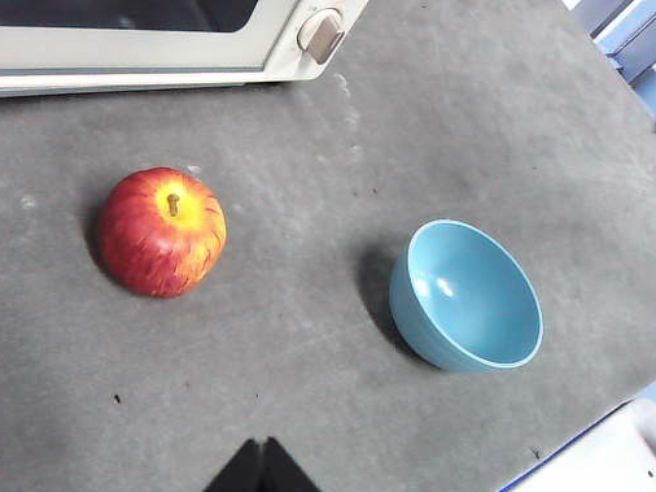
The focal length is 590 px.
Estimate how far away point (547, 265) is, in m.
0.588
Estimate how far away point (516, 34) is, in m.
0.821
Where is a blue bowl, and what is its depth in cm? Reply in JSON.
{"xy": [464, 301], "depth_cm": 48.7}
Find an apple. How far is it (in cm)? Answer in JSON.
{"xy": [158, 227], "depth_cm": 33.6}
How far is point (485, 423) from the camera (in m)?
0.452
